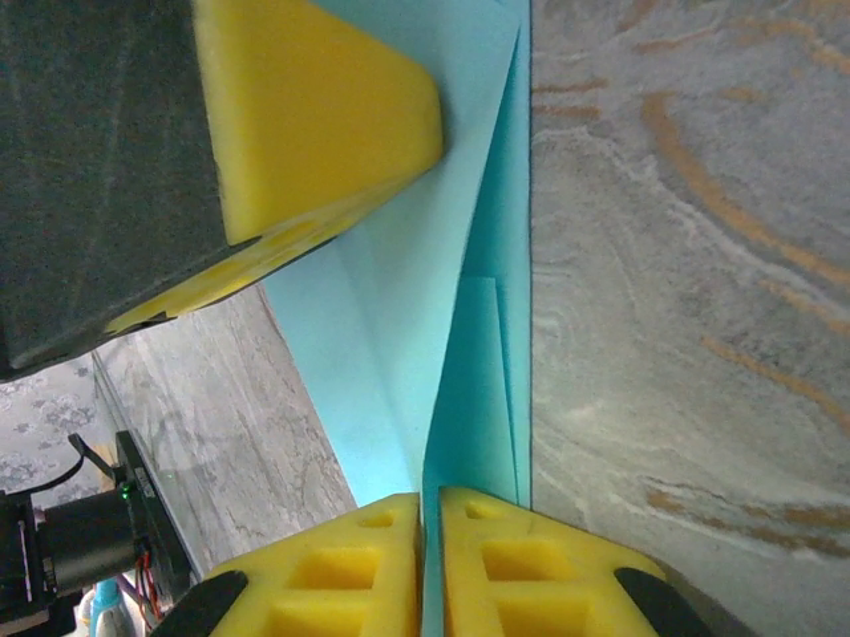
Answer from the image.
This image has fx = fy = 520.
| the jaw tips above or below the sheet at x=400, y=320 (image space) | Below. |
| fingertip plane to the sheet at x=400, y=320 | 2.5 centimeters. |
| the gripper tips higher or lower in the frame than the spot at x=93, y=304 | Lower. |
